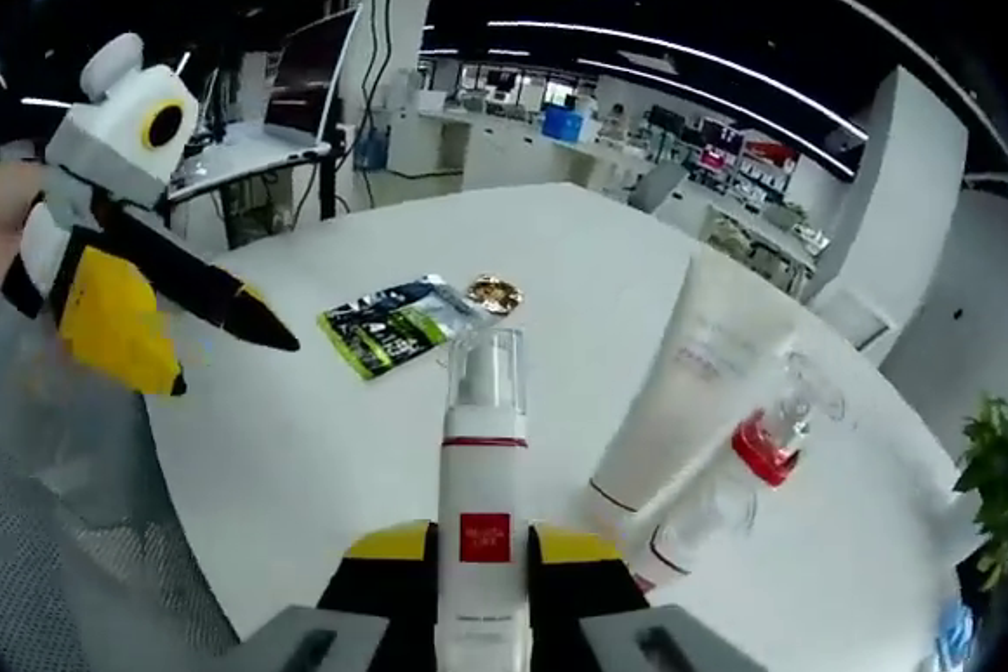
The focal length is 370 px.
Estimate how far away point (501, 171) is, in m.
2.623
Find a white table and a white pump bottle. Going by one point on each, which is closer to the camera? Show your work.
White table: pixel (334, 469), depth ≈ 23.2 cm
White pump bottle: pixel (484, 469), depth ≈ 10.5 cm
Compare the depths: 10.5 < 23.2
Closer to the camera: white pump bottle
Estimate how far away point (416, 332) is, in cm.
35.2
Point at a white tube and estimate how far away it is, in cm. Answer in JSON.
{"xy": [699, 382], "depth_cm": 14.7}
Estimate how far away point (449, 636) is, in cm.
8.8
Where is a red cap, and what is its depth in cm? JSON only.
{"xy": [748, 457], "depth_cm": 13.3}
